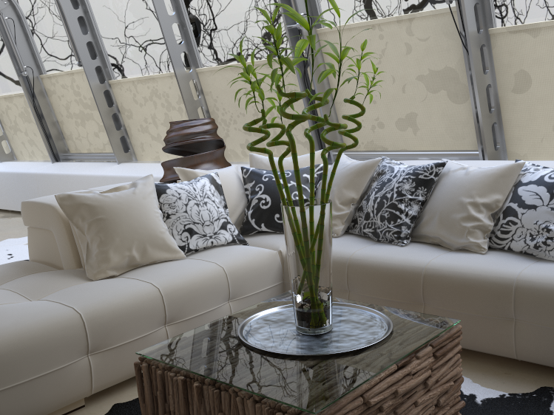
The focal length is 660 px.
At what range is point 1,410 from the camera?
8.65ft

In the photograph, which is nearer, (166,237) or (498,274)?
(498,274)

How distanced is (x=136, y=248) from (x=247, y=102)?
129 cm

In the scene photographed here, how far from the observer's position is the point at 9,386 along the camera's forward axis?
2.65 metres

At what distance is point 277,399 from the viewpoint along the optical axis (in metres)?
2.05

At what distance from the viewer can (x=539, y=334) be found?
3013mm

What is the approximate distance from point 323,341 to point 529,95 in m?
3.06

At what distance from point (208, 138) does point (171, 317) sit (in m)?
2.73

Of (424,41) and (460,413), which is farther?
(424,41)

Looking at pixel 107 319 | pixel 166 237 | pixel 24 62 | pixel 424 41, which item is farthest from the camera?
pixel 24 62

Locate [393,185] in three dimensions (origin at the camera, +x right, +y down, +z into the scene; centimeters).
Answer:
(68, -13, 385)

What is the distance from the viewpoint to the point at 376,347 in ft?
7.97

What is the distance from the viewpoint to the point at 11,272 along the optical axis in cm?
370

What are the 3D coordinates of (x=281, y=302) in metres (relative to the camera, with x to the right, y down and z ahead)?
(0.02, 0.44, 3.03)

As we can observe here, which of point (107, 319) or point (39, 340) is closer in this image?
point (39, 340)

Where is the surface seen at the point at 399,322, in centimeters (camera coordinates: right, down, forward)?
(49, 46, 268)

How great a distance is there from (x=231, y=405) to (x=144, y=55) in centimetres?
571

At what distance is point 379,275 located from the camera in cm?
352

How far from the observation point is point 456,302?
3.25m

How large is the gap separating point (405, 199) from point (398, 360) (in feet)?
5.29

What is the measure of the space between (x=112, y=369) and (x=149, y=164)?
15.6 ft

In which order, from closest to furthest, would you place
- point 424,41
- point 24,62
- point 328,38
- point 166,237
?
point 166,237, point 424,41, point 328,38, point 24,62

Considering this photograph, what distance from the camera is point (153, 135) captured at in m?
7.66
